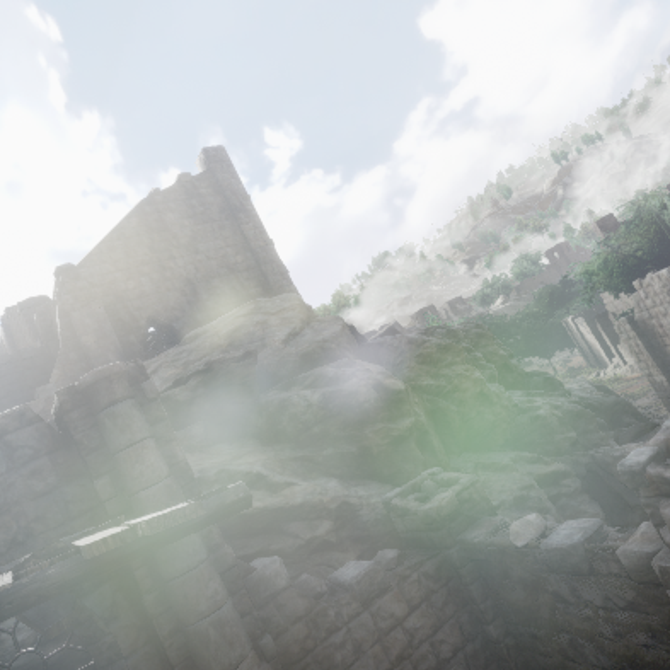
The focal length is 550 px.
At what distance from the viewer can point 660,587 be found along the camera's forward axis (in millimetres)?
6996

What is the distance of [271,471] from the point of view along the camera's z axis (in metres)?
12.4

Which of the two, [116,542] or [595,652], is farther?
[595,652]

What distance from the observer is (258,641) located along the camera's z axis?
295 inches

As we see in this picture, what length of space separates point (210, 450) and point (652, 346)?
1982 centimetres

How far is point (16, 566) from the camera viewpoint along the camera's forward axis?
415cm

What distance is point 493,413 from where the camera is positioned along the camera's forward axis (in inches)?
745

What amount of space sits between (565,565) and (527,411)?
43.9 ft

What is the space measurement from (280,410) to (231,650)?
8485mm

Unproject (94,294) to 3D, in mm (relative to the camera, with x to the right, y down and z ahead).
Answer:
(-9968, -1665, 21590)

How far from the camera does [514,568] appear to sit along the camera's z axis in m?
8.86

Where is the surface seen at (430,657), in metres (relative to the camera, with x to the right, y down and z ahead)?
(1.48, 5.18, 8.91)

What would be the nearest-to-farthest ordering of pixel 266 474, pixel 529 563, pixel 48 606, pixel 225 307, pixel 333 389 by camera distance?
pixel 48 606, pixel 529 563, pixel 266 474, pixel 333 389, pixel 225 307

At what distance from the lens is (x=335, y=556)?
1138cm

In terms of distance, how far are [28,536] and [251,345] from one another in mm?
12227

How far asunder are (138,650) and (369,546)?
6.31 metres

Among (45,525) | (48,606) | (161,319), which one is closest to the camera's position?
(48,606)

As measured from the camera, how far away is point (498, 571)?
9.17 m

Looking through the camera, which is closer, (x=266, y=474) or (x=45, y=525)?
(x=45, y=525)

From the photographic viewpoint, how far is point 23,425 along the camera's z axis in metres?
7.14

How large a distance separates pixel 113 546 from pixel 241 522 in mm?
7987

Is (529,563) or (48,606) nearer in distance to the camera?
(48,606)

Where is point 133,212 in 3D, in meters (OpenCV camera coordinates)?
(-9.26, -5.57, 24.10)
